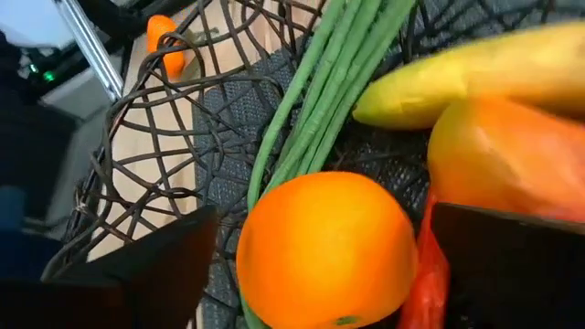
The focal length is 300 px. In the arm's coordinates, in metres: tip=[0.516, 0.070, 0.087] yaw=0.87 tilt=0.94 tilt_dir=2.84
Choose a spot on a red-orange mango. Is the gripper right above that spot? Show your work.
Red-orange mango: at (512, 156)
Where the gripper would land: (333, 218)
Gap right in the image: about 0.066 m
Gap up in the image: about 0.018 m
Image right, in the arm's axes = (cos(yaw), sin(yaw)) = (cos(0.87), sin(0.87)) = (0.645, 0.764)
Image up, in the arm's axes = (-sin(yaw), cos(yaw)) = (-0.764, 0.645)
Move = gap right * image right + gap up * image up = 0.066 * (0.645, 0.764) + 0.018 * (-0.764, 0.645) = (0.029, 0.062) m
Goal = tip + move = (0.516, 0.070) + (0.029, 0.062) = (0.545, 0.132) m
Distance to move = sqrt(0.029^2 + 0.062^2) = 0.068 m
Lined up (within 0.02 m)? 0.068 >= 0.02, so no
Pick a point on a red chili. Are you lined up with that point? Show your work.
Red chili: at (430, 273)
Where the gripper would land: (333, 218)
Gap right in the image: about 0.027 m
Gap up in the image: about -0.016 m
Image right, in the arm's axes = (cos(yaw), sin(yaw)) = (cos(0.87), sin(0.87)) = (0.645, 0.764)
Image up, in the arm's axes = (-sin(yaw), cos(yaw)) = (-0.764, 0.645)
Move = gap right * image right + gap up * image up = 0.027 * (0.645, 0.764) + (-0.016) * (-0.764, 0.645) = (0.030, 0.010) m
Goal = tip + move = (0.516, 0.070) + (0.030, 0.010) = (0.546, 0.080) m
Distance to move = sqrt(0.030^2 + 0.010^2) = 0.032 m
Lined up (within 0.02 m)? 0.032 >= 0.02, so no
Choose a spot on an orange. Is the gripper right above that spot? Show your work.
Orange: at (325, 251)
Where the gripper would land: (333, 218)
Gap right in the image: about -0.004 m
Gap up in the image: about -0.012 m
Image right, in the arm's axes = (cos(yaw), sin(yaw)) = (cos(0.87), sin(0.87)) = (0.645, 0.764)
Image up, in the arm's axes = (-sin(yaw), cos(yaw)) = (-0.764, 0.645)
Move = gap right * image right + gap up * image up = -0.004 * (0.645, 0.764) + (-0.012) * (-0.764, 0.645) = (0.007, -0.011) m
Goal = tip + move = (0.516, 0.070) + (0.007, -0.011) = (0.523, 0.059) m
Distance to move = sqrt(0.007^2 + (-0.011)^2) = 0.013 m
Lined up (within 0.02 m)? 0.013 < 0.02, so yes
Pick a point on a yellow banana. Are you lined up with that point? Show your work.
Yellow banana: at (475, 74)
Where the gripper would land: (333, 218)
Gap right in the image: about 0.065 m
Gap up in the image: about 0.063 m
Image right, in the arm's axes = (cos(yaw), sin(yaw)) = (cos(0.87), sin(0.87)) = (0.645, 0.764)
Image up, in the arm's axes = (-sin(yaw), cos(yaw)) = (-0.764, 0.645)
Move = gap right * image right + gap up * image up = 0.065 * (0.645, 0.764) + 0.063 * (-0.764, 0.645) = (-0.006, 0.090) m
Goal = tip + move = (0.516, 0.070) + (-0.006, 0.090) = (0.510, 0.160) m
Distance to move = sqrt((-0.006)^2 + 0.090^2) = 0.090 m
Lined up (within 0.02 m)? 0.090 >= 0.02, so no
